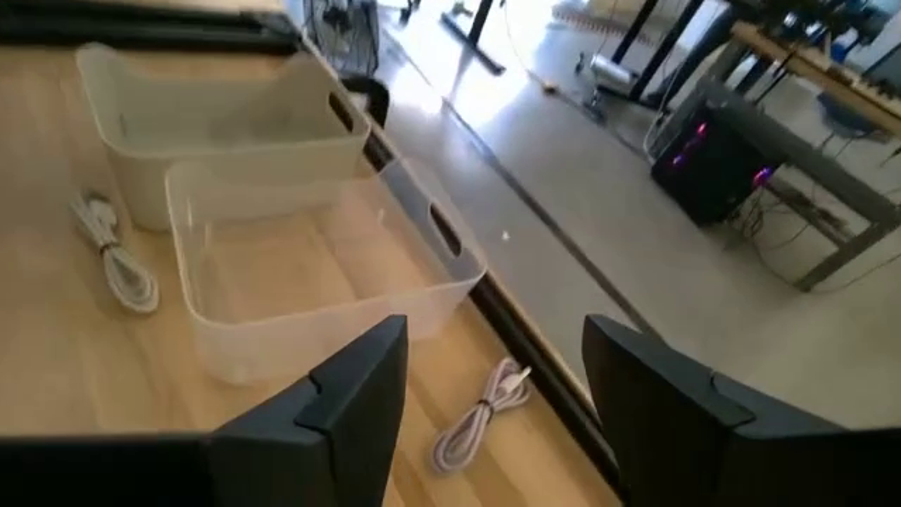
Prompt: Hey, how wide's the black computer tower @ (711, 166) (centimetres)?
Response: 48.2 cm

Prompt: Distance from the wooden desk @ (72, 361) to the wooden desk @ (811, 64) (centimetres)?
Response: 305.8 cm

